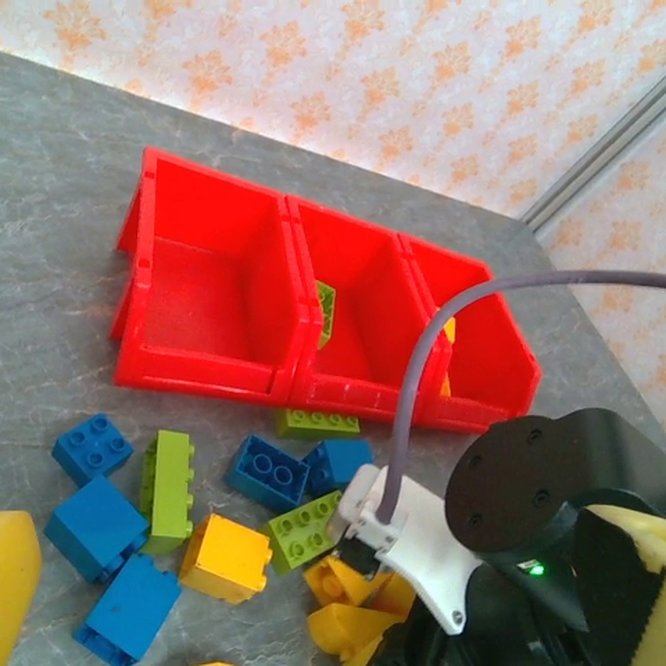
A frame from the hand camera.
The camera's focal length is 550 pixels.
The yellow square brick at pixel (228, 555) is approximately 1.8 inches in width.
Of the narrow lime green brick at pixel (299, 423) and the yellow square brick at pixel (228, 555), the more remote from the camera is the narrow lime green brick.
